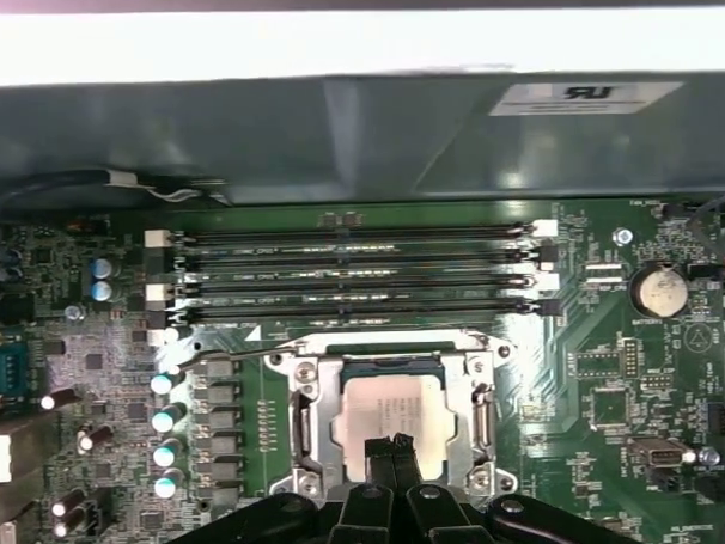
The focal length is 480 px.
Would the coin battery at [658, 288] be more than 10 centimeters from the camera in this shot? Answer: yes
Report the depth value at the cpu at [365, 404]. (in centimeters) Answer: around 18.8 centimeters
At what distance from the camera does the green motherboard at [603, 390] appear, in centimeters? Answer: around 19.9 centimeters
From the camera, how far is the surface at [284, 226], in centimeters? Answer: around 19.5 centimeters
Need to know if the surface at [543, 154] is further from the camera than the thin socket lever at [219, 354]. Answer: no
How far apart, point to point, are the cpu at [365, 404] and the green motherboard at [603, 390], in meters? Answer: around 0.101 meters
